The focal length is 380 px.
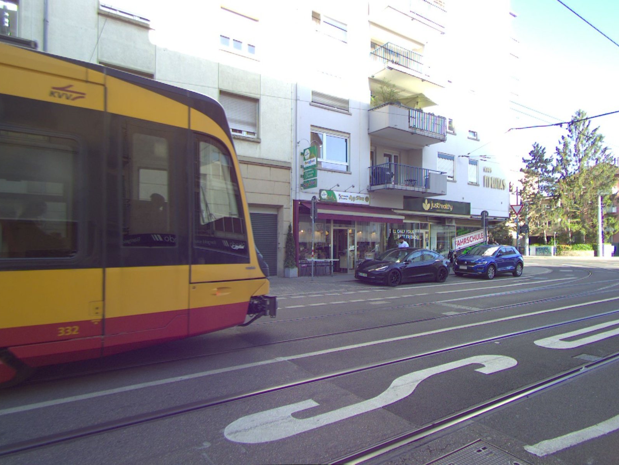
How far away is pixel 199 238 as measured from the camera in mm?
4597

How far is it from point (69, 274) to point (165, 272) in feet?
3.01

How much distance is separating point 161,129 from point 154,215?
37.6 inches

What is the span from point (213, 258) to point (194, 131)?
4.95 ft

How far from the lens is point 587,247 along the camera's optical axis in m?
53.3

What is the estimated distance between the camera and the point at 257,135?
516 cm

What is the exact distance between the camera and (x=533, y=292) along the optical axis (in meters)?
11.1

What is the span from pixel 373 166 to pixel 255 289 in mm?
14759

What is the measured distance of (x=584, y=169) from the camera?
5349cm

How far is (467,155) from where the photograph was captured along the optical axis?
24031 millimetres

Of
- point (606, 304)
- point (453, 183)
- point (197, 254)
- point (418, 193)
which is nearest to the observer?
point (197, 254)

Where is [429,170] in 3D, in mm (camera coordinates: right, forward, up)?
(6153, 19663, 3063)

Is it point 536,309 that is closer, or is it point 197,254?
point 197,254

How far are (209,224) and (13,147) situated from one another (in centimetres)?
308

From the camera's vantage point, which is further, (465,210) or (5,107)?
(465,210)

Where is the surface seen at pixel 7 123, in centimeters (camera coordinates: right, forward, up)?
(-281, 353, 97)

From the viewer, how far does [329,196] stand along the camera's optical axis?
17.8 metres

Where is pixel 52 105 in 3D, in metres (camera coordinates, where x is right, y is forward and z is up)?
(-2.53, 3.74, 1.20)

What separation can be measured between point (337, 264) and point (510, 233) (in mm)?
55123

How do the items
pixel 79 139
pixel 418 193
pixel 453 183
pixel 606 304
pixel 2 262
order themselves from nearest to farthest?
1. pixel 2 262
2. pixel 79 139
3. pixel 606 304
4. pixel 418 193
5. pixel 453 183

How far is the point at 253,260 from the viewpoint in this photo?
5.09 meters

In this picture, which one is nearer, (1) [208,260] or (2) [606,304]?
(1) [208,260]

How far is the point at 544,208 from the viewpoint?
5505 centimetres
